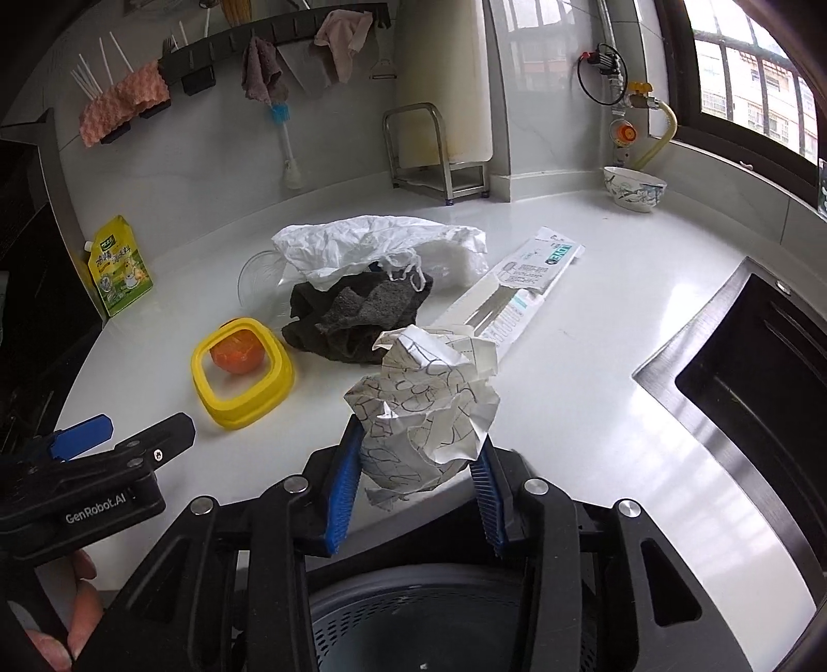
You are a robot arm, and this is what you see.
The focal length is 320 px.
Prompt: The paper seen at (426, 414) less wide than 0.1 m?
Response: yes

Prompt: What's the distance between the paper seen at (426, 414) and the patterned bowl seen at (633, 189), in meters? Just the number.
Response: 0.504

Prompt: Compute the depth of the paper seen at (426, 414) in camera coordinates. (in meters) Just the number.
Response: 0.094

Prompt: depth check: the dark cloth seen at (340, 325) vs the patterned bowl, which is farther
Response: patterned bowl

